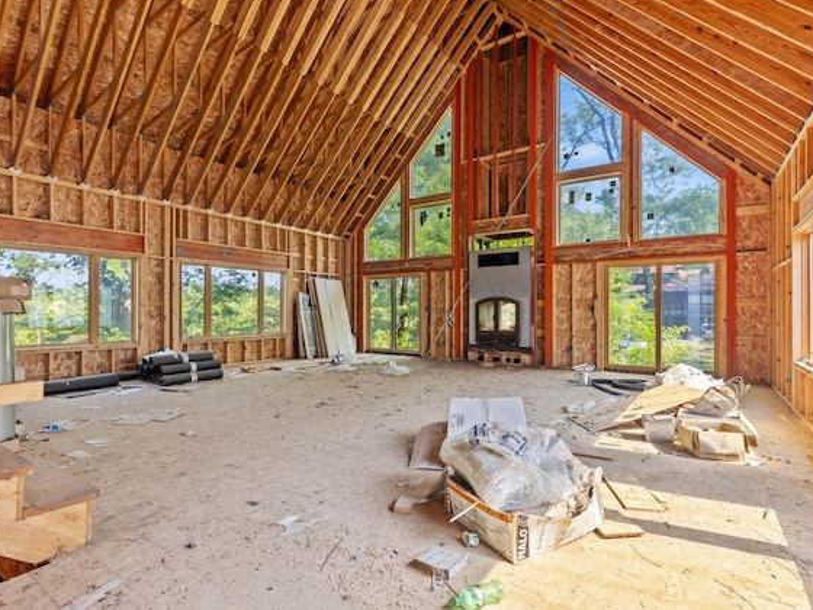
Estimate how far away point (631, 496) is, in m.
2.88
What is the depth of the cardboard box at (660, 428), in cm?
439.8
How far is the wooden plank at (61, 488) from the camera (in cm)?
219.3
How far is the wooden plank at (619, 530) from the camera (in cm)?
236.3
